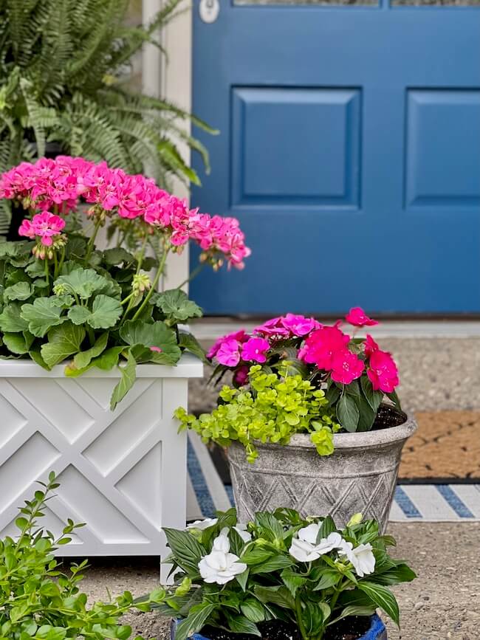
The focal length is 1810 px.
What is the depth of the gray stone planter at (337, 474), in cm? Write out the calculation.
Opposite edges: (227, 458), (416, 426)
Real size ≈ 33.9 cm
Size in pixels = √((416 - 227)² + (458 - 426)²) = 192 px
Distance = focal length · real size / size in pixels = 1810 · 33.9 / 192 = 319.6 cm
